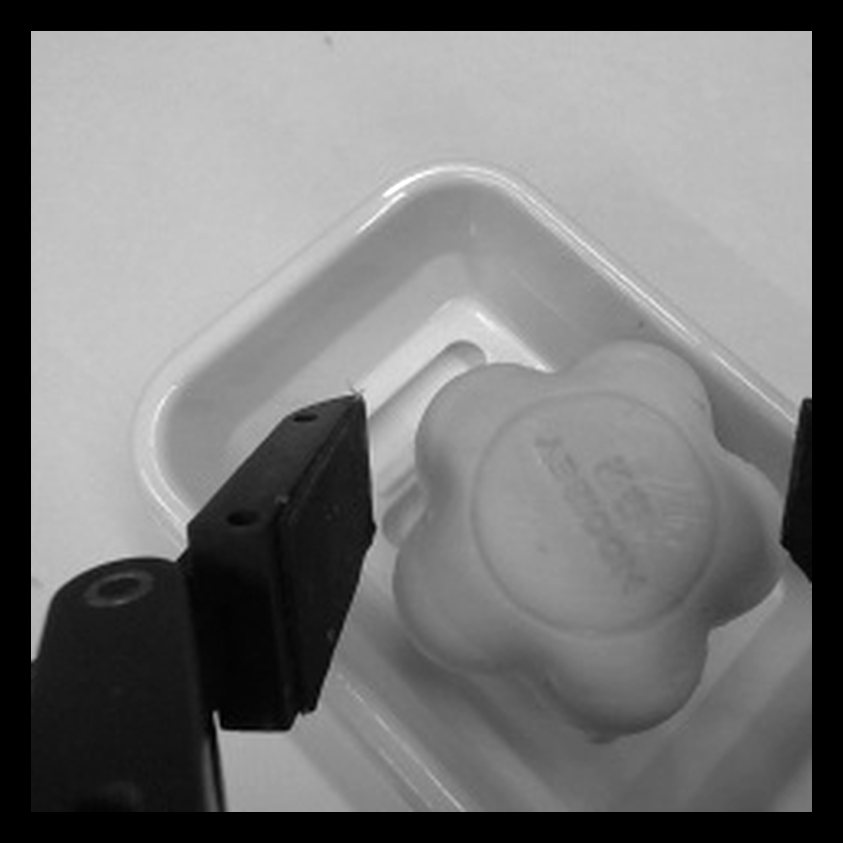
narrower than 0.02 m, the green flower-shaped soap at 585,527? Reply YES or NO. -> NO
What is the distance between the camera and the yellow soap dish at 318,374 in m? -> 0.147 m.
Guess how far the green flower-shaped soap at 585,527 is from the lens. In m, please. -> The camera is 0.108 m from the green flower-shaped soap at 585,527.
